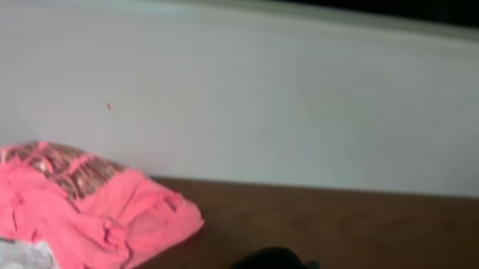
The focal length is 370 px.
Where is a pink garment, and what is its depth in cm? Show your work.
Location: (52, 195)
Edges: (0, 150), (149, 258)
Size in pixels = √((149 - 0)² + (258 - 150)²) = 184 px
True size ≈ 32.8 cm
Depth = focal length · true size / size in pixels = 370 · 32.8 / 184 = 66.0 cm
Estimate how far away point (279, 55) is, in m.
0.630
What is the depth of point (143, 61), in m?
0.618
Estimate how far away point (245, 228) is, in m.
0.714
